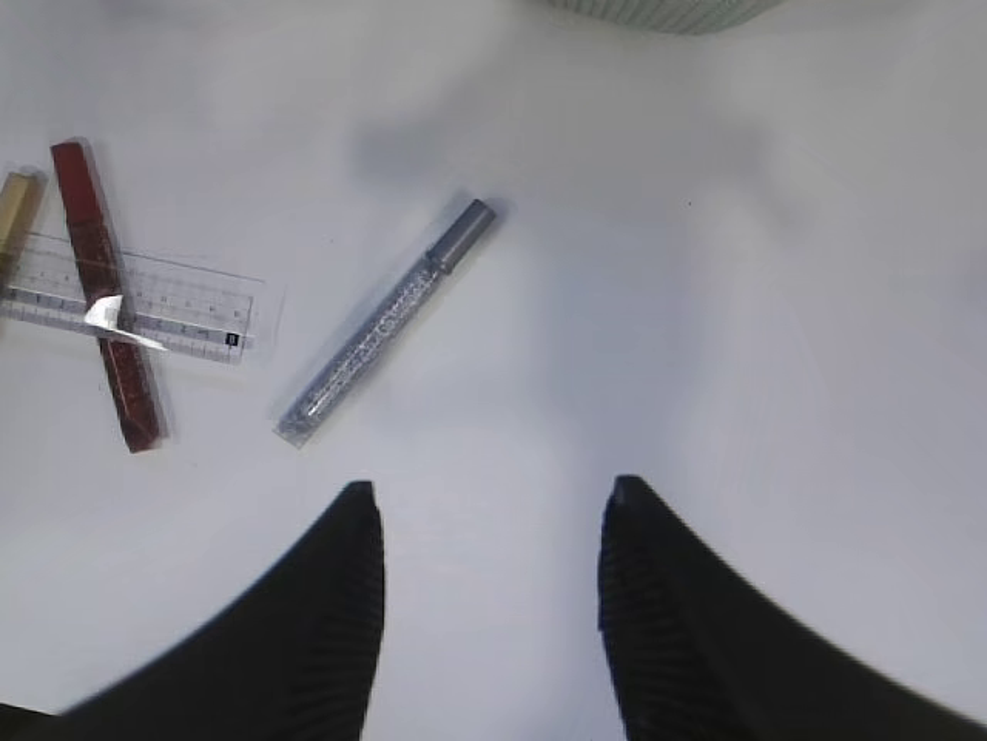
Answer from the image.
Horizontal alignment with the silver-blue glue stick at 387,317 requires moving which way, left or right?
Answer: Left.
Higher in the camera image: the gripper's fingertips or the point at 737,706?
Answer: The gripper's fingertips.
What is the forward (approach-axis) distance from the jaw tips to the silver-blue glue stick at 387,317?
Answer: 0.191 m.
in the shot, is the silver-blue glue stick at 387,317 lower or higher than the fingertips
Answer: Higher.
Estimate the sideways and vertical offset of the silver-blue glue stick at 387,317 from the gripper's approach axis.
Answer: 0.038 m left, 0.047 m down.
